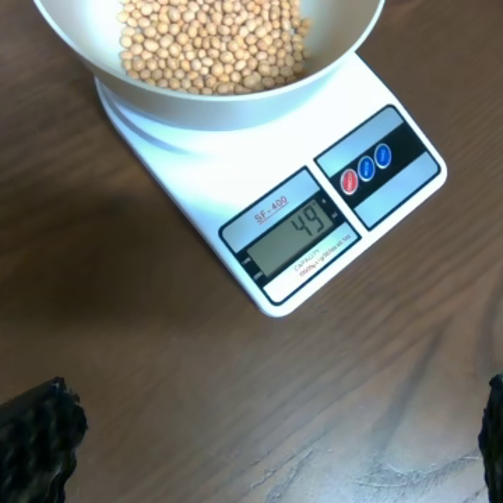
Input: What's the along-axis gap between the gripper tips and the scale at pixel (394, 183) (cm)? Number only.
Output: 20.6
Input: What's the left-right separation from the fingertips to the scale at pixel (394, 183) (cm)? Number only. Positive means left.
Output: -6.9
